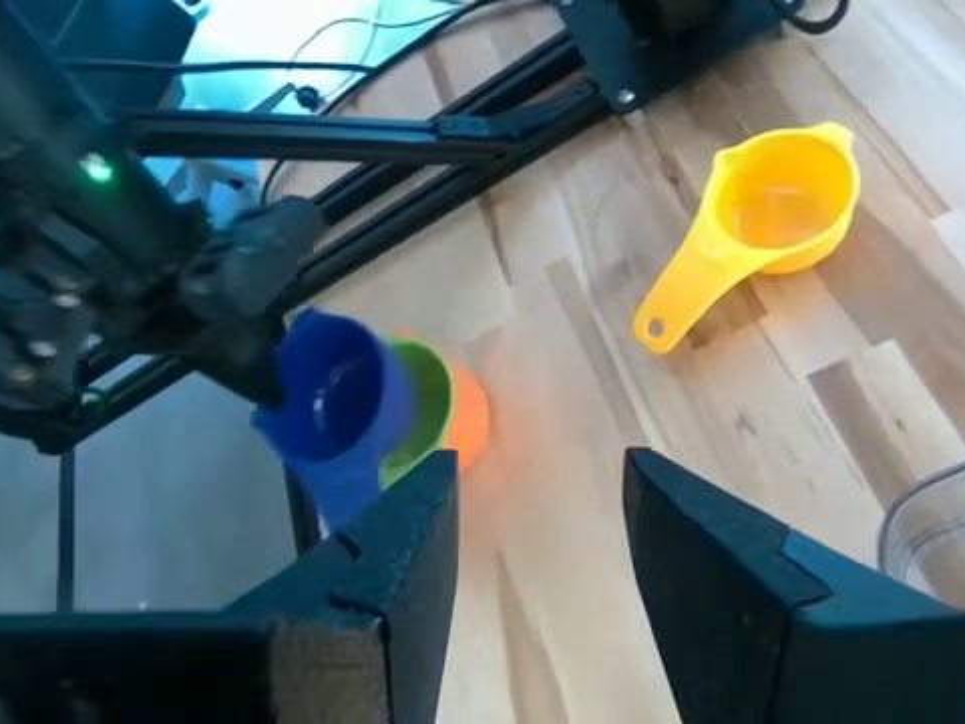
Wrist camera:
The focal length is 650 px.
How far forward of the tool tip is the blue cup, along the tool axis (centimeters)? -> The blue cup is 22.5 cm ahead.
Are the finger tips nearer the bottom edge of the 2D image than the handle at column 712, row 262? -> Yes.
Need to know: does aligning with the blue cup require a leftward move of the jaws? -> yes
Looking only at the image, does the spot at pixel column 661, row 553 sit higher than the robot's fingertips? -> No.
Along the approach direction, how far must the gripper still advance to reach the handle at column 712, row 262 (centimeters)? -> Approximately 23.3 cm.
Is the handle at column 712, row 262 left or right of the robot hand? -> Right!
